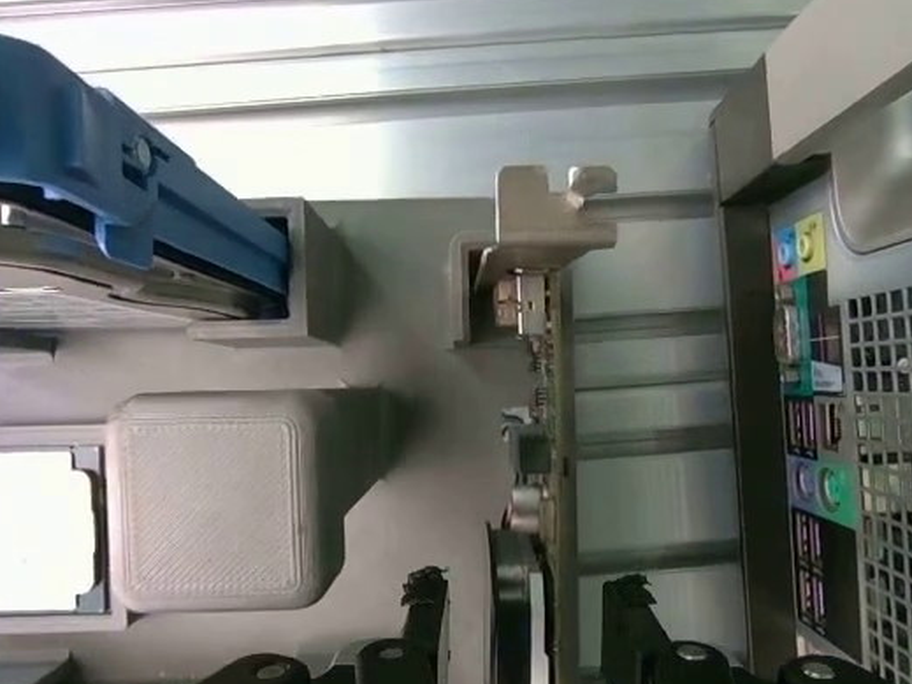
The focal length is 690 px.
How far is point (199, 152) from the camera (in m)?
0.23
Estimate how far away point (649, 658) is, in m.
0.11
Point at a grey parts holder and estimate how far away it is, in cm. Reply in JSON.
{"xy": [234, 487], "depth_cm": 8.8}
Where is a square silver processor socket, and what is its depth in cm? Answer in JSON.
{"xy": [27, 484], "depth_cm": 21.2}
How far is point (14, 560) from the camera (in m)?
0.21
